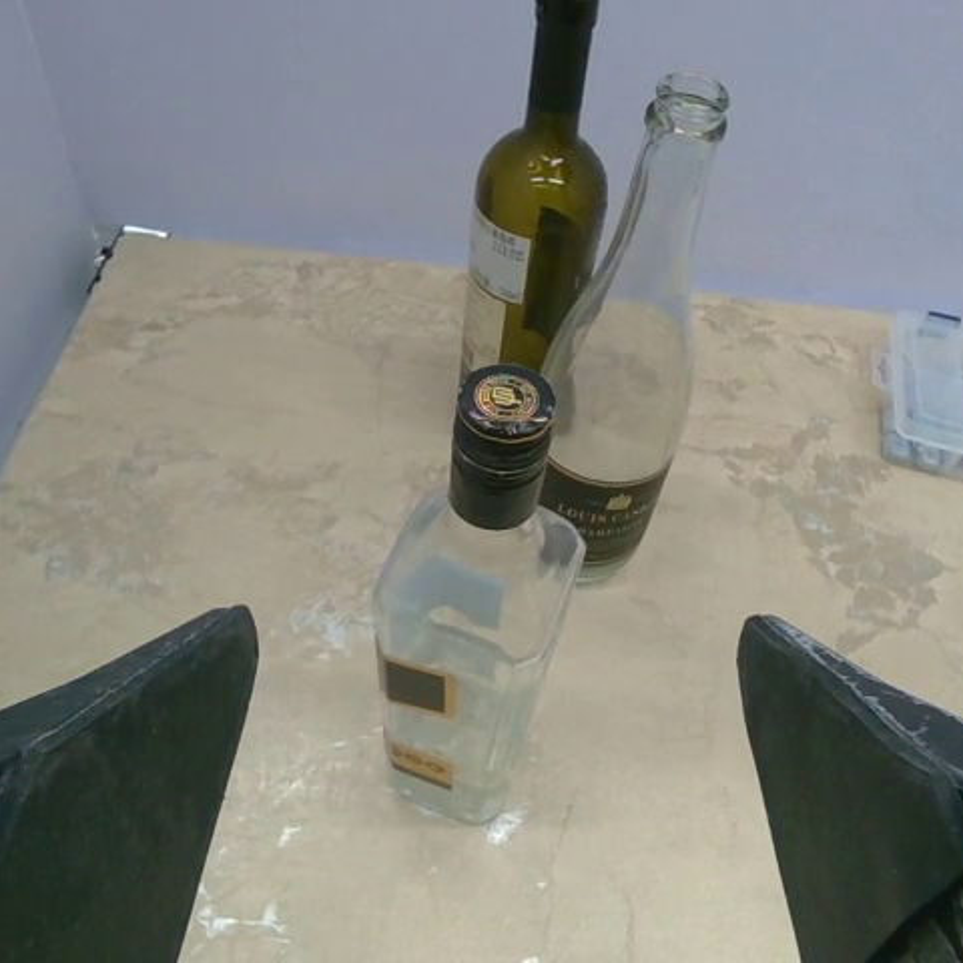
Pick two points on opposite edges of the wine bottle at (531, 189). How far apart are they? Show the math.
Physical span ≈ 7.2 cm
Edge pixels: (475, 183), (607, 197)
Apparent span = √((607 - 475)² + (197 - 183)²) = 133 px
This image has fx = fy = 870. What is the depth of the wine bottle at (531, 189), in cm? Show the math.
Depth = focal length · physical span / apparent span = 870 · 7.2 / 133 = 47.1 cm
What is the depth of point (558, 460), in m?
0.458
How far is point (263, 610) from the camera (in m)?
0.505
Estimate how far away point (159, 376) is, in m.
0.609
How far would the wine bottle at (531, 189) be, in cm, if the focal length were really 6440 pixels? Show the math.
Depth = focal length · physical span / apparent span = 6440 · 7.2 / 133 = 348.6 cm
